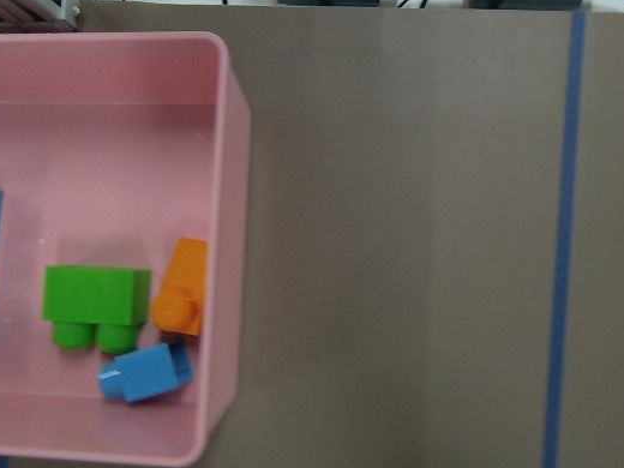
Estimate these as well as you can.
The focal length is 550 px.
Point (197, 33) or point (88, 123): which one is farther away from the camera?
Answer:
The more distant is point (88, 123).
Say the depth of point (613, 84).
Answer:
It's 38.6 centimeters away.
Distance, point (88, 123) to point (197, 33)?
Answer:
Approximately 15.5 centimeters.
please estimate depth for point (16, 204)
Answer:
I'd say 43.3 centimeters.
Kindly provide the distance between point (613, 84) and point (60, 276).
Answer:
About 41.1 centimeters, straight-line.
Can you measure point (477, 316) to point (16, 204)?
Answer:
That's roughly 35.4 centimeters.
